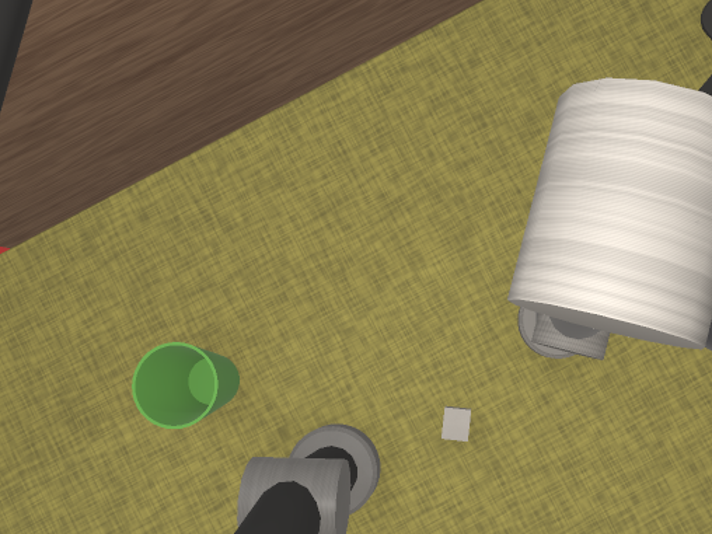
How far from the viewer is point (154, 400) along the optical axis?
2.504ft

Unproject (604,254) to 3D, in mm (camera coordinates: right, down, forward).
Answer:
(67, -4, 196)

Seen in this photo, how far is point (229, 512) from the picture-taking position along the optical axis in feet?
2.67

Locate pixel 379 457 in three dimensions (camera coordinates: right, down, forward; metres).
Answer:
(0.025, 0.202, 0.791)

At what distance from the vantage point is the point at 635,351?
76.3cm

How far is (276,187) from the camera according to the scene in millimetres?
846

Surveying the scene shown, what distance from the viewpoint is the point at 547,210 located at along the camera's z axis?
0.21 m

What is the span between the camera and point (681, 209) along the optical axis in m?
0.19

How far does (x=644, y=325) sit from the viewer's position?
0.19m

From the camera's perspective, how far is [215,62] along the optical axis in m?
1.07

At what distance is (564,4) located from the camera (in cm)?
81.7
